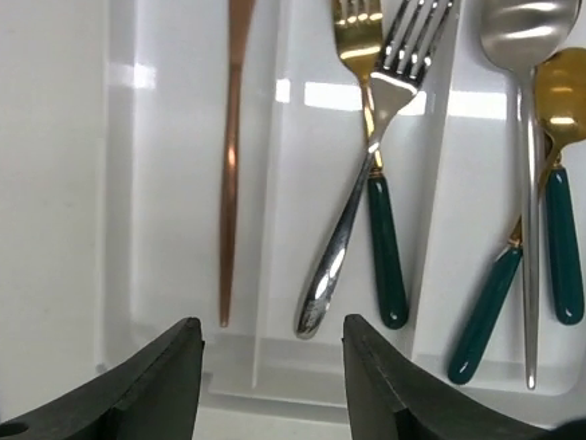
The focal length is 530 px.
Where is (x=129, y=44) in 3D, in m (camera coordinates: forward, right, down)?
(0.281, -0.085, -0.091)

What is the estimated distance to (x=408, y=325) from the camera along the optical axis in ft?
0.952

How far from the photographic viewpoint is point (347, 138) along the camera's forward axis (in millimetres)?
280

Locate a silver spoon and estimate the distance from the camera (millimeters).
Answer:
[530,14], 251 millimeters

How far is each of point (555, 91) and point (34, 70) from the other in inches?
10.65

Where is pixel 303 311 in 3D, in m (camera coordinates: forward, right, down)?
(0.294, 0.006, 0.051)

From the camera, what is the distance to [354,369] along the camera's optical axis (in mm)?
122

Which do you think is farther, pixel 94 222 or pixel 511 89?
pixel 94 222

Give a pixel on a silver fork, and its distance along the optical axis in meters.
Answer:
(396, 67), 0.271 meters

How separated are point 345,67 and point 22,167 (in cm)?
18.7

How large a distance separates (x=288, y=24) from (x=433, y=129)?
0.297 feet

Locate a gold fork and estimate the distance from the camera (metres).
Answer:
[358,27], 0.268 metres

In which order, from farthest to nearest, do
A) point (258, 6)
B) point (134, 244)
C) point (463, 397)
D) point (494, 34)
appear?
point (134, 244), point (258, 6), point (494, 34), point (463, 397)

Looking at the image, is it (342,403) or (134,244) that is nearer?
(342,403)

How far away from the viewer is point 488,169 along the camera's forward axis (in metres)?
0.277

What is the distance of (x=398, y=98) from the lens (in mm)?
273

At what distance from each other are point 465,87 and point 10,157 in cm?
25.0

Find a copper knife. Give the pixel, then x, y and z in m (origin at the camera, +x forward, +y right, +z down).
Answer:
[235, 107], at (0.280, -0.030, -0.058)

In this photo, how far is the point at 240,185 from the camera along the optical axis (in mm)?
287

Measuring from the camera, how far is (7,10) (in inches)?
11.28

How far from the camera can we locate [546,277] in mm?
282
